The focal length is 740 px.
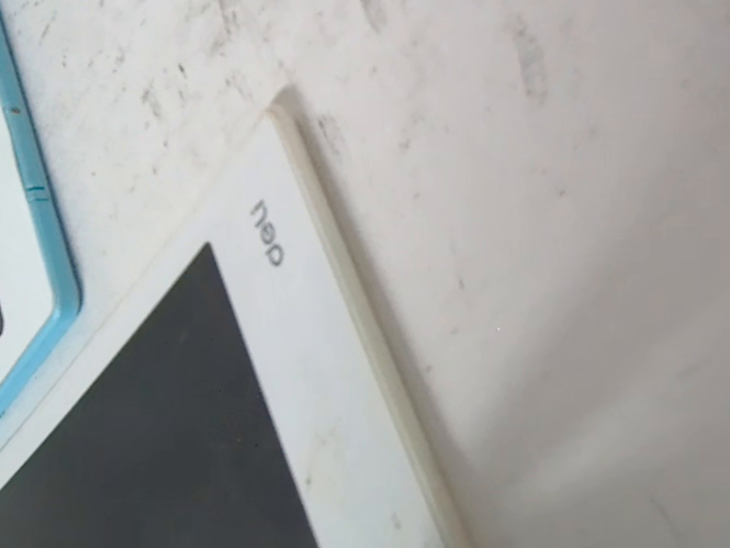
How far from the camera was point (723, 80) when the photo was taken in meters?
0.078

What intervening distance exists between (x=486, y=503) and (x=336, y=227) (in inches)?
1.84

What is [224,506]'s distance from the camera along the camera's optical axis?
14.2 centimetres

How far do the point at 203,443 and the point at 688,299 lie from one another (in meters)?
0.097

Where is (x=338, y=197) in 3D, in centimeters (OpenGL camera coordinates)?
(-0.3, 1.2, -12.1)

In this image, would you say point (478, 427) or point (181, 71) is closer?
point (478, 427)

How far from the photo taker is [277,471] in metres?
0.131

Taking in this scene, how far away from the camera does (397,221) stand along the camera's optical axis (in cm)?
11.2

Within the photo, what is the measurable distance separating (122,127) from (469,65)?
9.3 centimetres

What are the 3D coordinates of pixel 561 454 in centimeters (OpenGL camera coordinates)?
(2.6, -2.2, -9.4)

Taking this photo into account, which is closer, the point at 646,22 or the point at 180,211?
the point at 646,22

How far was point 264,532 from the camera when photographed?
0.439ft

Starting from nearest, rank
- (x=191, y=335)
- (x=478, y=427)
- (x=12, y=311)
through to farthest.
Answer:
(x=478, y=427), (x=191, y=335), (x=12, y=311)

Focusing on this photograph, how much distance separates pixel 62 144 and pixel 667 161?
15.0 centimetres

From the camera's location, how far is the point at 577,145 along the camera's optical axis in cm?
9.0

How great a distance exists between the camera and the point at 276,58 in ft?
0.428

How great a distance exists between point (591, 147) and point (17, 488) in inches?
7.00

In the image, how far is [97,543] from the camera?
177 mm

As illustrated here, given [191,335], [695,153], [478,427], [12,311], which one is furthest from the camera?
[12,311]

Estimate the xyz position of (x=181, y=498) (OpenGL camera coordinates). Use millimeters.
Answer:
(-35, -41, -152)

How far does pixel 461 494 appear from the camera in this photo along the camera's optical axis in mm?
105

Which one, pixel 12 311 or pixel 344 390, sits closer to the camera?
pixel 344 390
